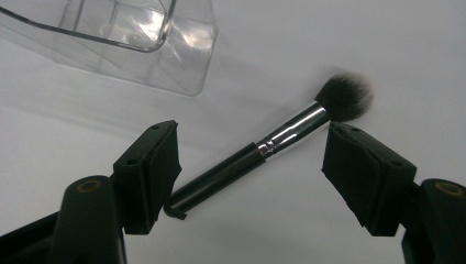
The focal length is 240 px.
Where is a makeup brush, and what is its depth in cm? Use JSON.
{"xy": [342, 101], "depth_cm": 15.4}
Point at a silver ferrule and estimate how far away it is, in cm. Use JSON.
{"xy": [311, 120], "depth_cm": 16.0}
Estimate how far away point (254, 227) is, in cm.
17.7
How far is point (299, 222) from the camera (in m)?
0.18
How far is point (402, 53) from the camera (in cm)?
17.9
